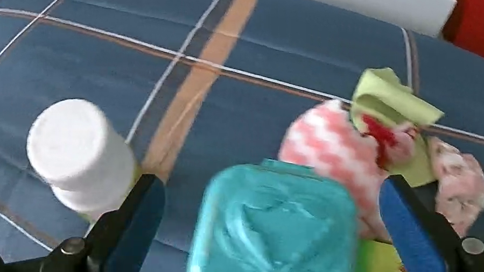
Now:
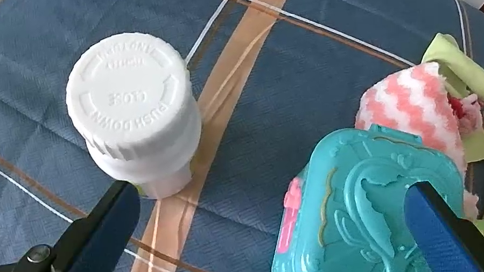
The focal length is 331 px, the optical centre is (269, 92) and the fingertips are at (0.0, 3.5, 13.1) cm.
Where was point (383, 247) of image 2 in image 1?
[261, 261]
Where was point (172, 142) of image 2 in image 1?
[100, 179]
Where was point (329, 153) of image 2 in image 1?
[217, 185]
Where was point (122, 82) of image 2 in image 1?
[63, 135]
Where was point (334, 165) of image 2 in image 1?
[221, 194]
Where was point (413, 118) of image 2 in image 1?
[320, 151]
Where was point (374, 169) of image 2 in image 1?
[255, 196]
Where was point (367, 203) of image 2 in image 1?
[247, 224]
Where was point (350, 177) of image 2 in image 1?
[231, 203]
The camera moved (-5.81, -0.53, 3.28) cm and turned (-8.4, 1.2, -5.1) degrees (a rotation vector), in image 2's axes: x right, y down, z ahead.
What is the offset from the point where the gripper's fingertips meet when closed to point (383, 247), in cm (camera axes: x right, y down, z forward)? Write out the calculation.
Same point in image 1: (261, 261)
Lens distortion: too large to triangulate
Depth by eye ≈ 11.5 cm
Right of the camera ≈ 4.5 cm
Down from the camera ≈ 6.1 cm
Offset = (right, down, depth) - fingertips = (4.5, 6.1, 11.5) - (0.0, 3.5, 13.1) = (4.5, 2.6, -1.6) cm
Between the fingers? no
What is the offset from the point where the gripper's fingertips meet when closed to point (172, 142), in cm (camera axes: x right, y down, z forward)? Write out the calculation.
Same point in image 1: (100, 179)
Lens distortion: too large to triangulate
Depth by eye ≈ 12.5 cm
Right of the camera = (x - centre x) * depth / focal length = (172 - 269) * 12.5 / 331 = -3.7 cm
Down from the camera = (y - centre y) * depth / focal length = (142 - 92) * 12.5 / 331 = 1.9 cm
Offset = (right, down, depth) - fingertips = (-3.7, 1.9, 12.5) - (0.0, 3.5, 13.1) = (-3.7, -1.6, -0.6) cm
Between the fingers? maybe
